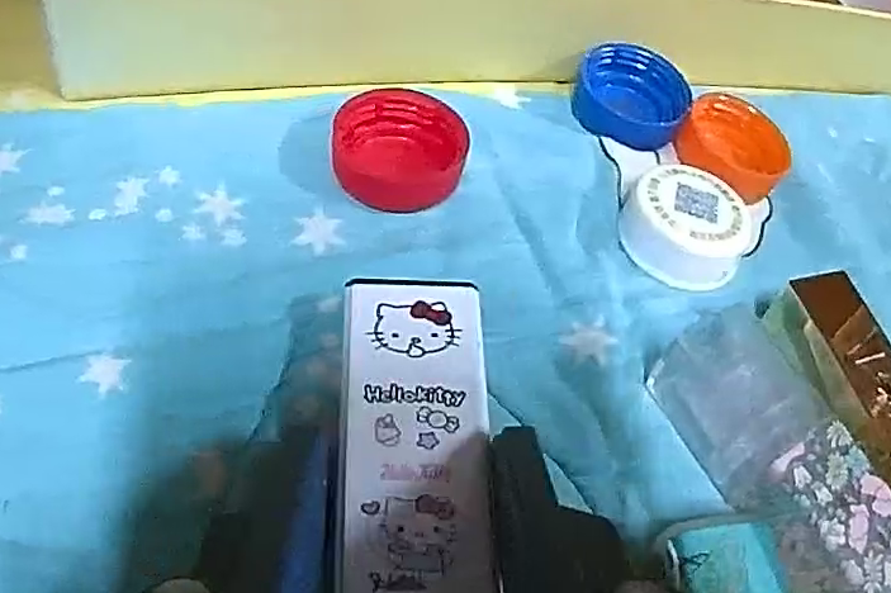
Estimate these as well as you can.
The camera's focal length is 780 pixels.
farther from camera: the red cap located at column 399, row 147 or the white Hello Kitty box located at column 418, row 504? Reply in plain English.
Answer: Between the red cap located at column 399, row 147 and the white Hello Kitty box located at column 418, row 504, the object deeper in the scene is the red cap.
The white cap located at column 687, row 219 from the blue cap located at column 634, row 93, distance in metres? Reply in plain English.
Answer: The straight-line distance between the white cap located at column 687, row 219 and the blue cap located at column 634, row 93 is 0.049 metres.
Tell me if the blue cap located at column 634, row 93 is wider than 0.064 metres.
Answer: nope
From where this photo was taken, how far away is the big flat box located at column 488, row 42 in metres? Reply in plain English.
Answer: The estimated depth of the big flat box located at column 488, row 42 from the camera is 0.192 metres.
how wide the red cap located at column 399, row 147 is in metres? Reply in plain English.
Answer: In reality, the red cap located at column 399, row 147 is 0.031 metres wide.
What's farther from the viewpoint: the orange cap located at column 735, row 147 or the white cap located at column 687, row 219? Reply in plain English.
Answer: Between the orange cap located at column 735, row 147 and the white cap located at column 687, row 219, the more distant from the lens is the orange cap.
